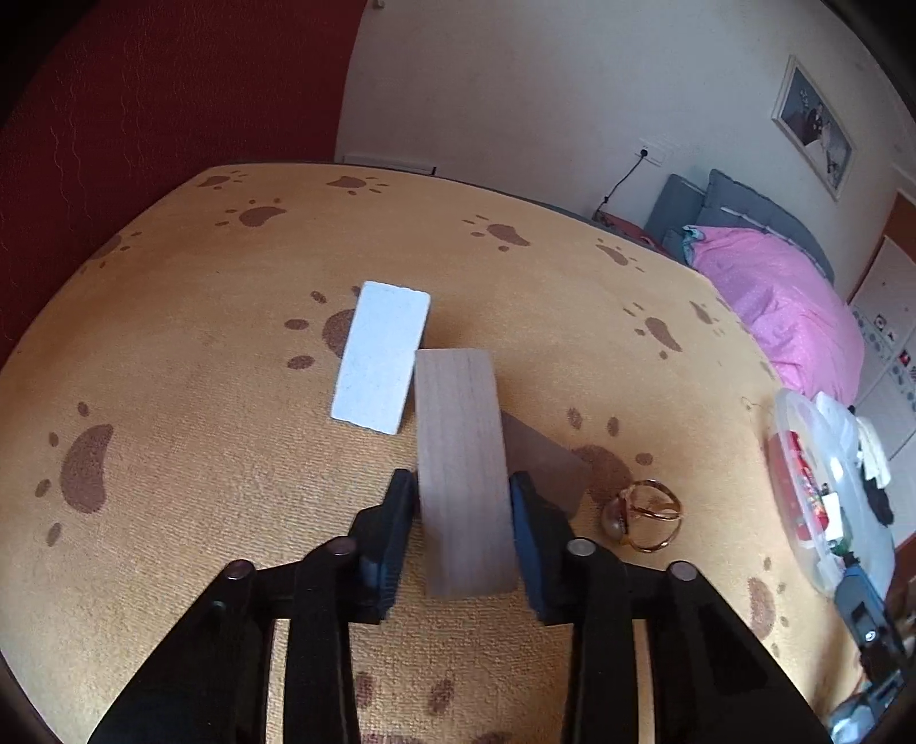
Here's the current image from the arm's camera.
> If your eyes travel down the frame, which of the pale wooden block near (465, 507) or the white rectangular block near (389, 319) is the final one they meet?
the pale wooden block
> If the gripper ignored the item closer to the image's bottom edge, which of the white rectangular block near (389, 319) or the pale wooden block near (465, 507) would it pick?
the white rectangular block
